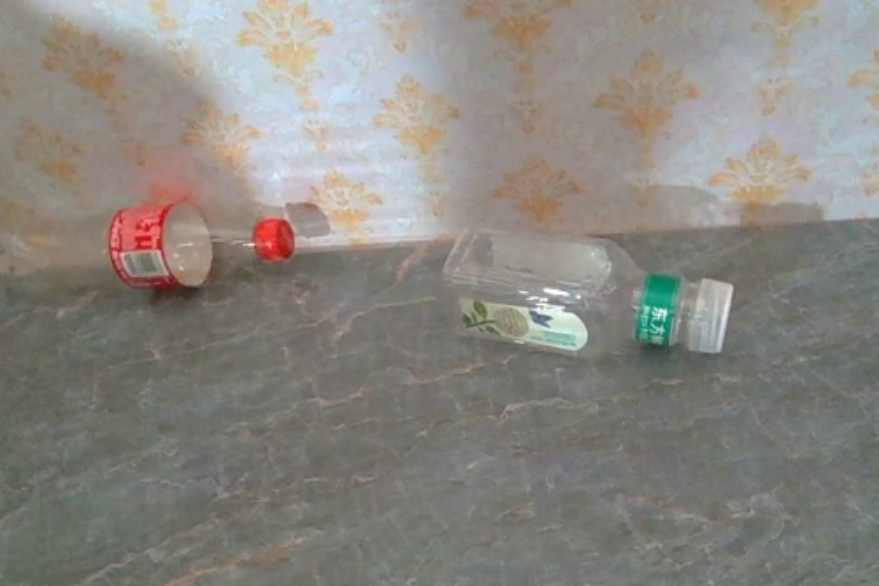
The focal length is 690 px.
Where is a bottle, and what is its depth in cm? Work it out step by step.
Position in the image: (541, 292)
Endpoints: (445, 273), (727, 320)
Size in the image = sqrt((727 - 445)**2 + (320 - 273)**2) = 286 px
Real size ~ 15.8 cm
Depth = focal length * real size / size in the image = 690 * 15.8 / 286 = 38.1 cm
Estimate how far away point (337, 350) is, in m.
0.46
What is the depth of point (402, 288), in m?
0.49
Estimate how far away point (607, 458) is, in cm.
37.1
